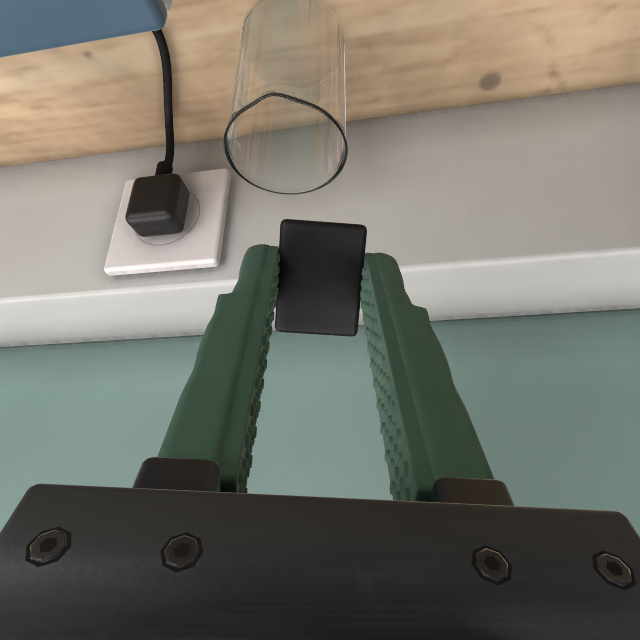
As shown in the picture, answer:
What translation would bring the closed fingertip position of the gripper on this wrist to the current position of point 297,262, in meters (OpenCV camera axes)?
(-0.008, -0.002, -0.006)

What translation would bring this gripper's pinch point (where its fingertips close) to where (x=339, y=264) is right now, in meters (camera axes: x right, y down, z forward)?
(0.007, -0.001, -0.006)

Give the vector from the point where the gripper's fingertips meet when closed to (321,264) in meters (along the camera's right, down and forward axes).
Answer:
(0.000, -0.001, -0.006)

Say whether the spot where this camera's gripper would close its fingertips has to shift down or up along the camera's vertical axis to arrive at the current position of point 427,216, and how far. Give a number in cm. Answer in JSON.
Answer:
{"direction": "up", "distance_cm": 5.1}

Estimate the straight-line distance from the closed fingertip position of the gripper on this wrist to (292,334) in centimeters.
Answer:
20.8

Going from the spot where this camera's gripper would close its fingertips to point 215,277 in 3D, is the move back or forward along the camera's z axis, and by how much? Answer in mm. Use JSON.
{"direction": "forward", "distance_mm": 149}

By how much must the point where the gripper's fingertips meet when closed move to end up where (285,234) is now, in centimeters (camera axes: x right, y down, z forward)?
(-1.2, -1.1, -0.8)

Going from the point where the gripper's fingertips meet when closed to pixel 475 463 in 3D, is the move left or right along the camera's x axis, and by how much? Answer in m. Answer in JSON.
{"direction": "right", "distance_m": 0.028}

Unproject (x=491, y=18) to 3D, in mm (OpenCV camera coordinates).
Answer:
(107, -188, 291)

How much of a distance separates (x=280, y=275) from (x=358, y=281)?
1.07 inches

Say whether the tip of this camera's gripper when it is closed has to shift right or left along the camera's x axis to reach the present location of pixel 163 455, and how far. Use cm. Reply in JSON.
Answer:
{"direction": "left", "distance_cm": 2.7}

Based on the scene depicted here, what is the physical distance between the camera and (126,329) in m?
0.382

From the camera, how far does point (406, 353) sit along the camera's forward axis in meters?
0.110

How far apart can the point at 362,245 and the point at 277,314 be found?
0.126 ft

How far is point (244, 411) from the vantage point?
3.57 inches

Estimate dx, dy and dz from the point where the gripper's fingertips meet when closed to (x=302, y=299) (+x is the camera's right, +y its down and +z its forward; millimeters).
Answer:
(-6, 11, -3)

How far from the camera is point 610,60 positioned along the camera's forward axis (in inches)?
12.38

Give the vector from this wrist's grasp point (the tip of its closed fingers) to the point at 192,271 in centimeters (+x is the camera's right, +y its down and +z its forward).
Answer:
(-8.8, -1.6, 15.5)

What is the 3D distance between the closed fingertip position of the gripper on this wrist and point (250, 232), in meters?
0.174

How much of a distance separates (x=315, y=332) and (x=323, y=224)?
0.125 ft
